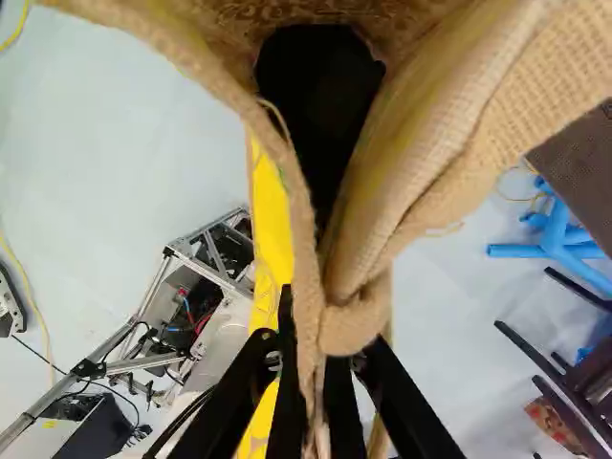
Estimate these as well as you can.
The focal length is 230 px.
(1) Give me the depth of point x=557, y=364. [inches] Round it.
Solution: Depth: 48 inches.
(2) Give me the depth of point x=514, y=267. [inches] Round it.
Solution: Depth: 43 inches.
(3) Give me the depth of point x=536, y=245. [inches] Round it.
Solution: Depth: 39 inches.
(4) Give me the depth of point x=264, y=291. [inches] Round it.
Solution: Depth: 11 inches.
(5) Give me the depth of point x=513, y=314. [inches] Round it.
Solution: Depth: 46 inches.
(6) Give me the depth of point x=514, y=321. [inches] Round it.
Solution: Depth: 47 inches.
